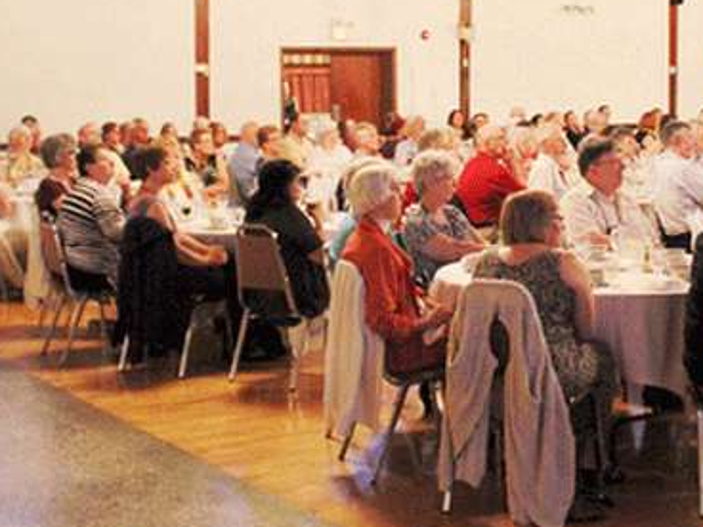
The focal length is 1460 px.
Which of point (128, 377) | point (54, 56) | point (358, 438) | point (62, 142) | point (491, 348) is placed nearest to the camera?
point (491, 348)

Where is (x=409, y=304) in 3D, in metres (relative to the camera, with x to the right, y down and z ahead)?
(0.22, 0.15, 5.45)

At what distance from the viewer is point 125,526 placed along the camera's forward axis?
4921 millimetres

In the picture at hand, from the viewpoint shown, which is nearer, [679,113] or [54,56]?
[54,56]

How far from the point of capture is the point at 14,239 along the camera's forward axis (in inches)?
399

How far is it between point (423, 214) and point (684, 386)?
1589 millimetres

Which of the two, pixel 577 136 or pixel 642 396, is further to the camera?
pixel 577 136

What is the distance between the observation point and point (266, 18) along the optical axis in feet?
51.9

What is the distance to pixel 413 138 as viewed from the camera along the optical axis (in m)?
13.4

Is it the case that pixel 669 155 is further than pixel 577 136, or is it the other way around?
pixel 577 136

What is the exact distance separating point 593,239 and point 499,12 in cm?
1154

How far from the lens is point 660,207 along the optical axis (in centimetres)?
935

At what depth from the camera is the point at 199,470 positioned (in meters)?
5.63

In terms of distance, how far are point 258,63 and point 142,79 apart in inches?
53.9

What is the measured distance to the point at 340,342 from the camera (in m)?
5.43

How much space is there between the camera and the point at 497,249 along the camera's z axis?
5076 millimetres

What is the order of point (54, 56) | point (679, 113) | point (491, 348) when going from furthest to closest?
point (679, 113)
point (54, 56)
point (491, 348)

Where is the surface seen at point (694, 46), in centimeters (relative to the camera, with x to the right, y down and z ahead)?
(467, -296, 1976)

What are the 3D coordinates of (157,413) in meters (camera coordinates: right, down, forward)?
(-0.89, 0.69, 6.68)

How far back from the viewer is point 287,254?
6985 mm

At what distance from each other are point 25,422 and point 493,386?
2.52 m

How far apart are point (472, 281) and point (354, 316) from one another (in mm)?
725

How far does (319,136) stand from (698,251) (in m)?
7.99
